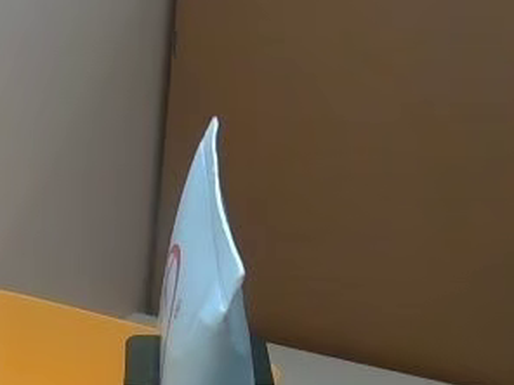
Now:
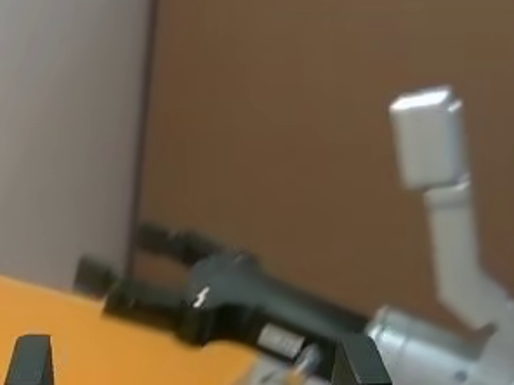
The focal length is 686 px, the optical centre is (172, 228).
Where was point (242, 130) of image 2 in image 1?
[258, 148]
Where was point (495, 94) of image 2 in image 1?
[507, 111]
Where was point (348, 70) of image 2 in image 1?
[361, 88]
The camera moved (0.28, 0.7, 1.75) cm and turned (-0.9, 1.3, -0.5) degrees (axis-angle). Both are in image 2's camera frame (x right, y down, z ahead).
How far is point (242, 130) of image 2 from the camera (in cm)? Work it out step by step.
Match in image 1: (258, 148)
Lens distortion: small
Corrected for the turn = (258, 148) rotated by (0.9, -1.3, 0.5) degrees = (243, 138)
Disparity in y = 138 − 130 = 8 px, too small to triangulate
Depth ≈ 85.5 cm
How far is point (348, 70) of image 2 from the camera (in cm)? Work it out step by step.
Match in image 1: (361, 88)
Lens distortion: small
Corrected for the turn = (361, 88) rotated by (0.9, -1.3, 0.5) degrees = (346, 79)
Disparity in y = 79 − 70 = 9 px, too small to triangulate
Depth ≈ 79.3 cm
